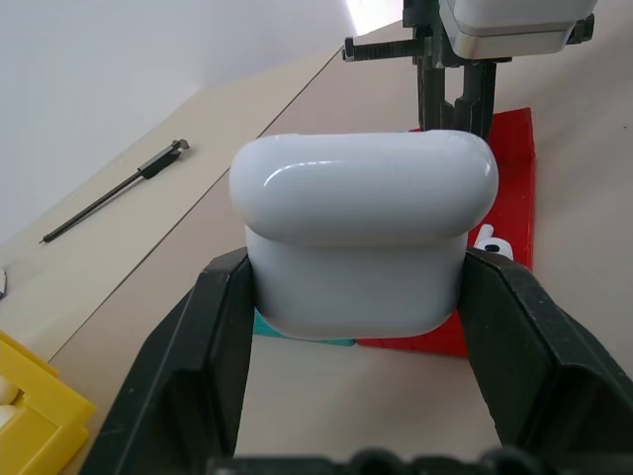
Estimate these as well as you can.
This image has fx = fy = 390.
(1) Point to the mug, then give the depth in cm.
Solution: mug not found
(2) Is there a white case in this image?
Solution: yes
